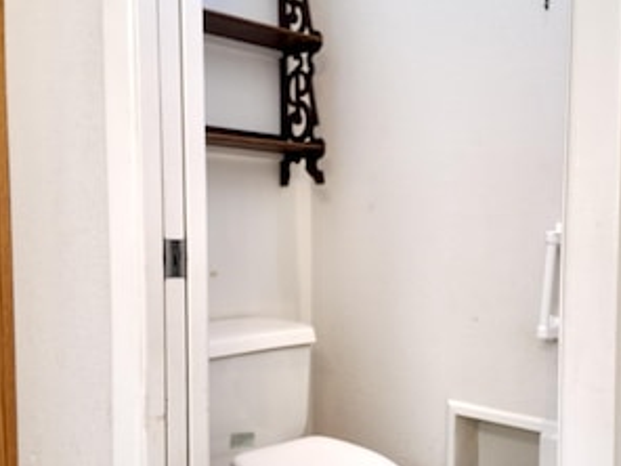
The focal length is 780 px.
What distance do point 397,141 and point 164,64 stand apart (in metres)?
1.05

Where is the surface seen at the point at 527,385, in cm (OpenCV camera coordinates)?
(51, 36, 178)

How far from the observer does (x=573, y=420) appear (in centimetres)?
63

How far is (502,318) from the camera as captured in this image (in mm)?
1826

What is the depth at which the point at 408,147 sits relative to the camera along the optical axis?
6.68 feet

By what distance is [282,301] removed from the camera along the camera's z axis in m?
2.23

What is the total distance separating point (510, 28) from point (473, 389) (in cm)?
87

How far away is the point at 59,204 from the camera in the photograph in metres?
1.26

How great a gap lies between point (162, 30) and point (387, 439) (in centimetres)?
136

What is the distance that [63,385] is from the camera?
126 cm

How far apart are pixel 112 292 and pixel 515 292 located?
102 centimetres

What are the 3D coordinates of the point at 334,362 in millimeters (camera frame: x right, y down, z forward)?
(71, 374, 2233)

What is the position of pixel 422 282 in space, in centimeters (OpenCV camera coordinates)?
(29, 13, 201)

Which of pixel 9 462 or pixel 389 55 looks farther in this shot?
pixel 389 55

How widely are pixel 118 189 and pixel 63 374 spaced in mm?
344

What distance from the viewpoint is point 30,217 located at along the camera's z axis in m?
1.34

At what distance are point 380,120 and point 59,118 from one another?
40.5 inches

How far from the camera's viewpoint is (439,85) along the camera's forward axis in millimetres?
1960

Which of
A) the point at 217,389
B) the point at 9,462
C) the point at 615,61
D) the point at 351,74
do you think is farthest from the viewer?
the point at 351,74

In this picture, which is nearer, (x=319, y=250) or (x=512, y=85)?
(x=512, y=85)

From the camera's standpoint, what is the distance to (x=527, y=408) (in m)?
1.79

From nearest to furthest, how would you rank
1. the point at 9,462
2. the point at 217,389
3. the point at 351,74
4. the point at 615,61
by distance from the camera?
the point at 615,61
the point at 9,462
the point at 217,389
the point at 351,74
